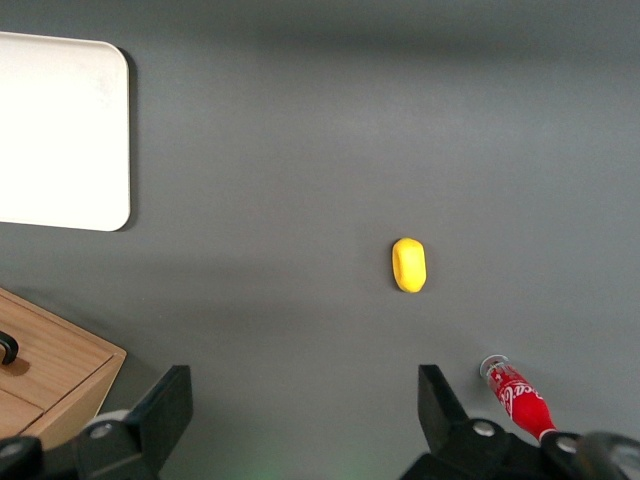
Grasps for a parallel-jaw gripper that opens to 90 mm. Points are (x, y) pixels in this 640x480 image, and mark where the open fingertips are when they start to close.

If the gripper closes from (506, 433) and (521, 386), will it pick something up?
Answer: No

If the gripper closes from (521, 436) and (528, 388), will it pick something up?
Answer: Yes

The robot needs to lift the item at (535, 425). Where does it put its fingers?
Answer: [[499, 425], [560, 398]]

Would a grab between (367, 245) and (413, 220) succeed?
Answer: No

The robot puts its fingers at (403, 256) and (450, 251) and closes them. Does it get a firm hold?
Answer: No

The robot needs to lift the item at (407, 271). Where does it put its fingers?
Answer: [[385, 263], [427, 261]]

